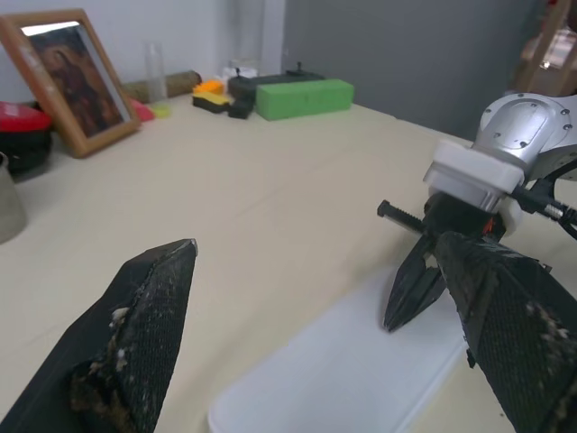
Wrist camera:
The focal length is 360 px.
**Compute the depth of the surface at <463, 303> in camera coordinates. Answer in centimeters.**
8.8 cm

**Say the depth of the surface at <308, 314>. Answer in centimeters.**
29.1 cm

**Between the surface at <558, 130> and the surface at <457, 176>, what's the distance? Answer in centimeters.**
8.2 cm

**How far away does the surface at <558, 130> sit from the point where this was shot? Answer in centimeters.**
23.8 cm

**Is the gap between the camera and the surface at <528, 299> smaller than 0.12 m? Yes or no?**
Yes

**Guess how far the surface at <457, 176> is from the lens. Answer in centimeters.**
22.8 cm

